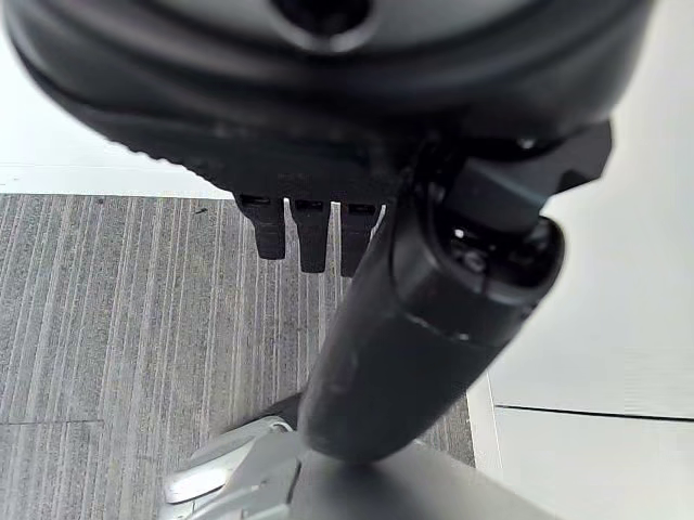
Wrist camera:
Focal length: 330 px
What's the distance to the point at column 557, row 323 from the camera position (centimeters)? Approx. 40.1 centimeters
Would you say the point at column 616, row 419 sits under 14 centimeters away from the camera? Nope
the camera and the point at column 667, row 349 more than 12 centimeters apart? Yep
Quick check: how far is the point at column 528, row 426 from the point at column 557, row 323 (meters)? Approx. 0.181 meters
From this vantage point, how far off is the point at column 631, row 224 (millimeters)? Approx. 296 millimeters
